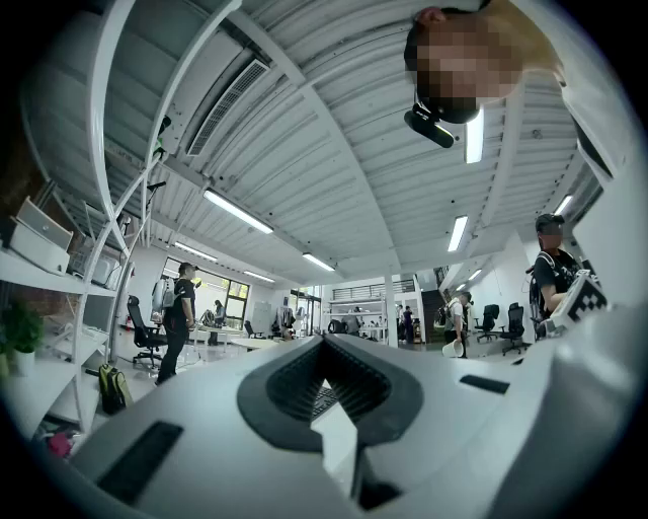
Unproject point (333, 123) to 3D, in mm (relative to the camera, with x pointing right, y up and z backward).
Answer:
(93, 1215, -1078)

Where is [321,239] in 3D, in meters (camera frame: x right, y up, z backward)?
(-0.034, 0.467, -3.339)

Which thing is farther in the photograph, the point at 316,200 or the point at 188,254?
the point at 188,254

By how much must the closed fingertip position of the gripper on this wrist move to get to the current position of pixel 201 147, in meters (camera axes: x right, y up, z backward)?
(-1.306, 1.273, -1.046)

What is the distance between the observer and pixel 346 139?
127.1cm

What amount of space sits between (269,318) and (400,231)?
4.994 m

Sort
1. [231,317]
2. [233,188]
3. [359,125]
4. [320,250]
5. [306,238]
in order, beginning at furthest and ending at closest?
[231,317] → [320,250] → [306,238] → [233,188] → [359,125]

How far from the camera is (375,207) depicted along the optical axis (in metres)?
2.063

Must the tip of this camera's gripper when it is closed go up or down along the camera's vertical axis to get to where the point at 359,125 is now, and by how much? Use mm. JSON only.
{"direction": "up", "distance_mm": 1435}

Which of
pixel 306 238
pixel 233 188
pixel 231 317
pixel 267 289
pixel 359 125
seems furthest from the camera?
pixel 267 289

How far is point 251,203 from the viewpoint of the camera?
7.527ft

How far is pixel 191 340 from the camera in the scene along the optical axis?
3.377 m

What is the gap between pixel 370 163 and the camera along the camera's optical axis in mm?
1647

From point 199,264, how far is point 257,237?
258.3 cm

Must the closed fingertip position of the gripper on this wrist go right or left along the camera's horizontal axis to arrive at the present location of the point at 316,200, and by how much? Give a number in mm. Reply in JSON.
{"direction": "left", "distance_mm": 110}

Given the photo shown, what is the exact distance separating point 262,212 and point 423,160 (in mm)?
2553

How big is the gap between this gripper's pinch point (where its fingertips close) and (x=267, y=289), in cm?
569.2

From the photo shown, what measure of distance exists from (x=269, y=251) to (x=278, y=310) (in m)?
2.593

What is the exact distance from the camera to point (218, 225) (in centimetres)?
278.9

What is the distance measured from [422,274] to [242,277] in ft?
23.009

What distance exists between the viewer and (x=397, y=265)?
160.02 inches

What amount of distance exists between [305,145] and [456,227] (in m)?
2.524

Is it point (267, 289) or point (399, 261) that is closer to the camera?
point (399, 261)

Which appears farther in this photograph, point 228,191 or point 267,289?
point 267,289

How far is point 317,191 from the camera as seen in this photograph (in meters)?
2.096

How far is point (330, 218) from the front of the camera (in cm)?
266.8

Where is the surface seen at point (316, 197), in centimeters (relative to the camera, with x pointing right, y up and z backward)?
(-10.0, 96.4, -220.8)
